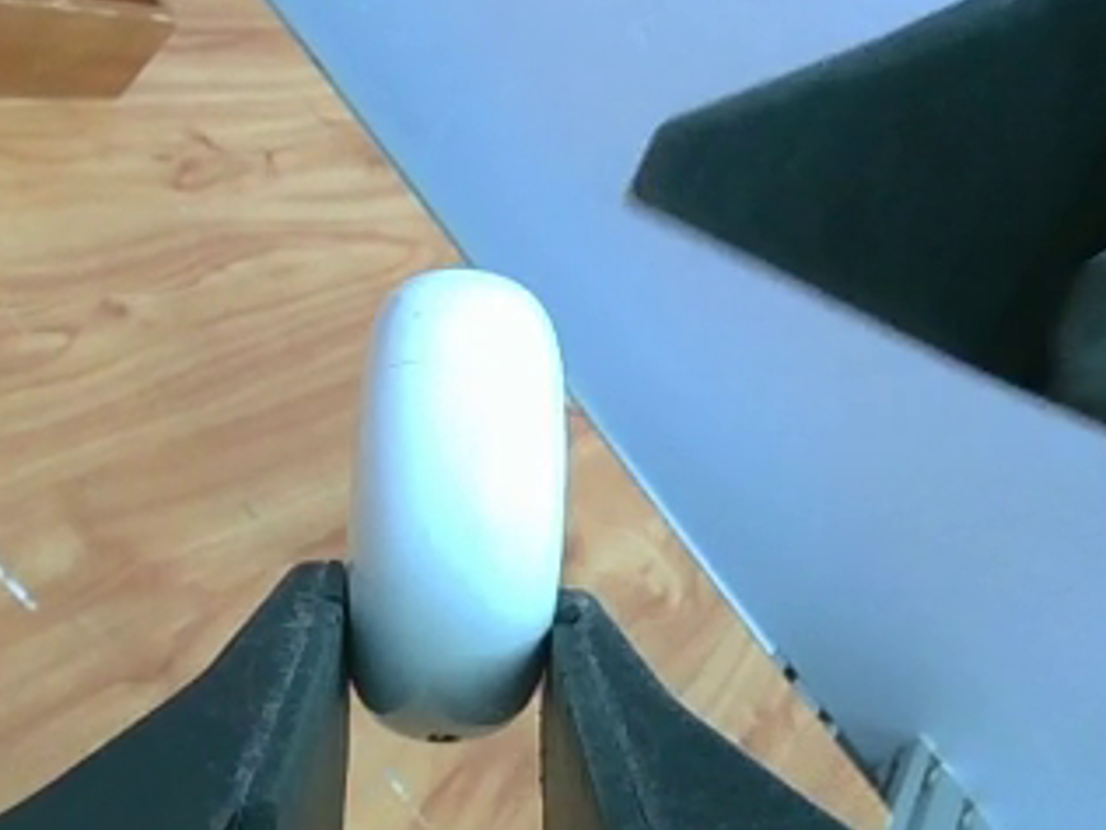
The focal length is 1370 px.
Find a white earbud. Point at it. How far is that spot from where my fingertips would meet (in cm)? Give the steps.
Where the fingertips would meet: at (445, 613), depth ≈ 14.9 cm
White earbud: at (467, 432), depth ≈ 12.3 cm
Forward = object depth - fingertip depth = 12.3 - 14.9 = -2.6 cm
Right of the fingertips ≈ 0.2 cm
Down from the fingertips ≈ -1.9 cm
Straight-line distance = √(forward² + right² + down²) = √((-2.6)² + 0.2² + (-1.9)²) = 3.2 cm
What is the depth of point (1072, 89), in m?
0.204
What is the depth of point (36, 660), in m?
0.372
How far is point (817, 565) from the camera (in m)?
0.766
